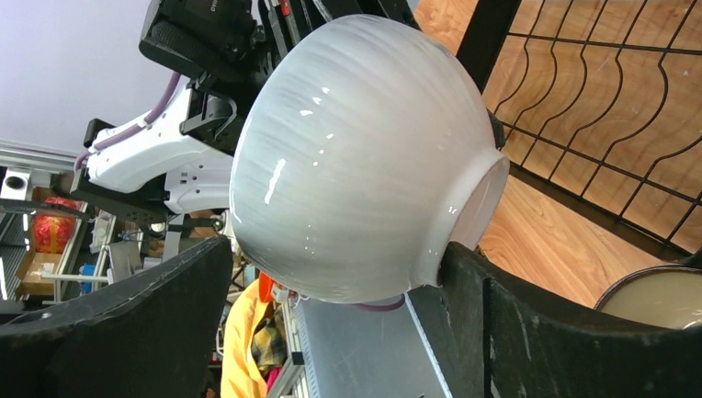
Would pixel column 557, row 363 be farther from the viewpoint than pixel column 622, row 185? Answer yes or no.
no
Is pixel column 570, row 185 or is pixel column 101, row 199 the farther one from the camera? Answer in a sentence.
Of pixel column 570, row 185 and pixel column 101, row 199, the one farther from the camera is pixel column 101, row 199.
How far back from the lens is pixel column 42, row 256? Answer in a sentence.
In camera coordinates, pixel column 42, row 256 has a depth of 397.1 centimetres.
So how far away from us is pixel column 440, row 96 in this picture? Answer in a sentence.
Seen from the camera, pixel column 440, row 96 lies at a depth of 12.6 centimetres.
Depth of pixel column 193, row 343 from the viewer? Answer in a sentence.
Judging by eye, pixel column 193, row 343 is 11.1 centimetres from the camera.
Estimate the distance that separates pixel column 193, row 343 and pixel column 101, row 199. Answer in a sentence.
Going straight from pixel column 193, row 343 to pixel column 101, row 199 covers 41.5 centimetres.
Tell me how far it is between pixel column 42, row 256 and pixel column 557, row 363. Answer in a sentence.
Between pixel column 42, row 256 and pixel column 557, row 363, the distance is 506.2 centimetres.
